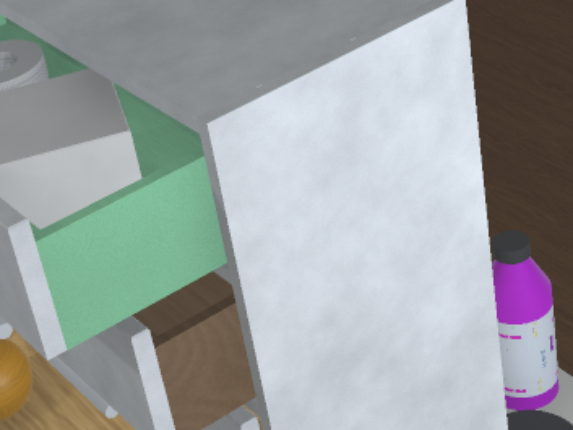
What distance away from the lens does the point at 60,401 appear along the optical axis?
1.213 meters

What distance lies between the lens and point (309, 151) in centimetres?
80.8

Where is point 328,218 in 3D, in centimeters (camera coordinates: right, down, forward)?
(2.4, 0.2, 83.6)

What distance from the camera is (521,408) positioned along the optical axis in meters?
1.287

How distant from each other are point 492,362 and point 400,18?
0.265 meters

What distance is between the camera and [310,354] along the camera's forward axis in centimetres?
86.9

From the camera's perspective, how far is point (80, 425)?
3.884 ft

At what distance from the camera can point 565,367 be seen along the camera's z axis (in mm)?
2439

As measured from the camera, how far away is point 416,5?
2.736ft

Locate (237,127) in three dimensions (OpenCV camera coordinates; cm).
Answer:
(-2.5, -4.6, 77.2)

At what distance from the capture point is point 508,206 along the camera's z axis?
2.842 meters
